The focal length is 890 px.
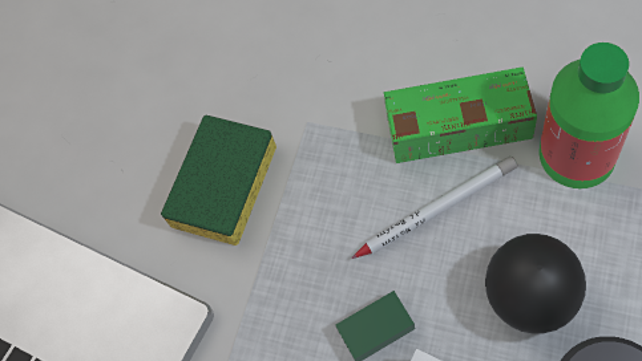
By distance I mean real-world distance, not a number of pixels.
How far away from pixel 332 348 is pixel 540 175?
20.0cm

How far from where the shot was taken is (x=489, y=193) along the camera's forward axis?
660 mm

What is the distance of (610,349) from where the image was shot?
0.483 m

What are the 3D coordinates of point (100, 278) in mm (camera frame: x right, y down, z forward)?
(-161, 71, 661)

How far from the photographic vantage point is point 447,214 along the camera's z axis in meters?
0.658

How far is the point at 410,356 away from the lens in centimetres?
61.9

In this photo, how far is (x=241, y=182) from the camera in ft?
2.171

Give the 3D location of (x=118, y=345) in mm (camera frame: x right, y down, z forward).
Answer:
(-142, 116, 639)

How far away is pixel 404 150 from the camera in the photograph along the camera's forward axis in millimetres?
661

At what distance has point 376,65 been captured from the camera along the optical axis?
0.719 m

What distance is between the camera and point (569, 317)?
1.885 ft

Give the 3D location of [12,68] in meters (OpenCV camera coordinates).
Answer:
(-0.262, -0.096, 0.764)

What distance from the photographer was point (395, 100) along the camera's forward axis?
65.9 centimetres

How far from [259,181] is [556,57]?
25.6cm
